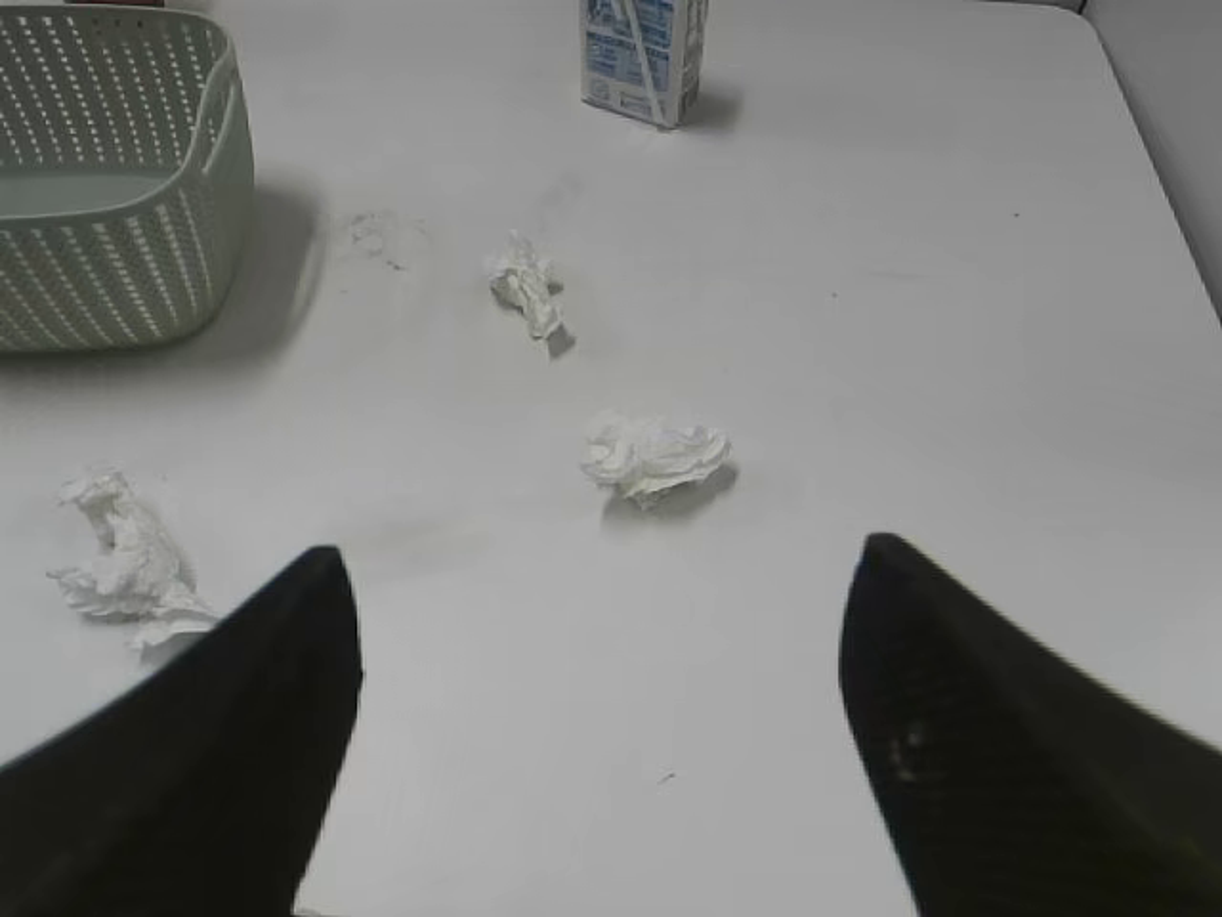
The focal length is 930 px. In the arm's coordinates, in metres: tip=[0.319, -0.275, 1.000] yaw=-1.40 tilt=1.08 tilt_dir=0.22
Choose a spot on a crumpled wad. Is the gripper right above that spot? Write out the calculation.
Crumpled wad: pixel (653, 457)
Spot straight below the gripper: below the image
Offset right in the image: about 0.007 m
Offset up in the image: about 0.161 m
Image right, in the arm's axes = (cos(yaw), sin(yaw)) = (cos(-1.40), sin(-1.40)) = (0.170, -0.985)
Image up, in the arm's axes = (-sin(yaw), cos(yaw)) = (0.985, 0.170)
Move = offset right * image right + offset up * image up = 0.007 * (0.170, -0.985) + 0.161 * (0.985, 0.170) = (0.160, 0.020) m
Goal = tip + move = (0.319, -0.275) + (0.160, 0.020) = (0.479, -0.255) m
Length of the move = sqrt(0.160^2 + 0.020^2) = 0.161 m
Lined up (within 0.02 m)? 0.161 >= 0.02, so no
